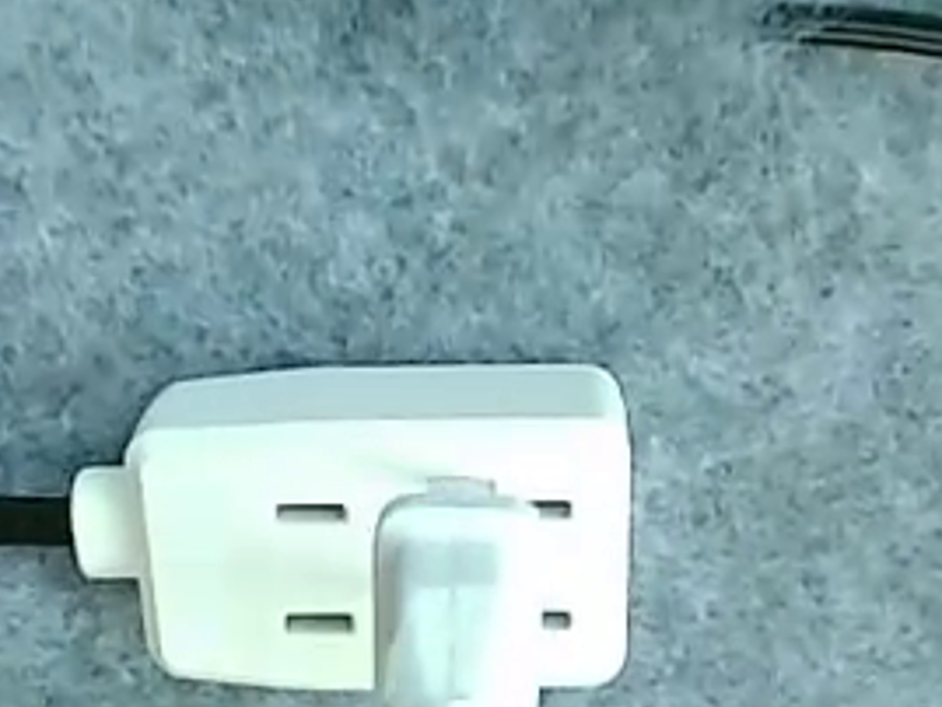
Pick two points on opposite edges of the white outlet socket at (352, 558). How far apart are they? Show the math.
Actual span ≈ 3.3 cm
Edge pixels: (349, 370), (355, 692)
Span in the image = √((355 − 349)² + (692 − 370)²) = 322 px
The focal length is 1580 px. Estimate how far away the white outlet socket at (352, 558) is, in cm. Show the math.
Depth = focal length × actual span ÷ span in the image = 1580 × 3.3 ÷ 322 = 16.2 cm
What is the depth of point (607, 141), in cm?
15.8
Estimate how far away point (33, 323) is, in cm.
16.3
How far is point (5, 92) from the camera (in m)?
0.15
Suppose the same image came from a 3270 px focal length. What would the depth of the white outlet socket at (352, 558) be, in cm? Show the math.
Depth = focal length × actual span ÷ span in the image = 3270 × 3.3 ÷ 322 = 33.5 cm
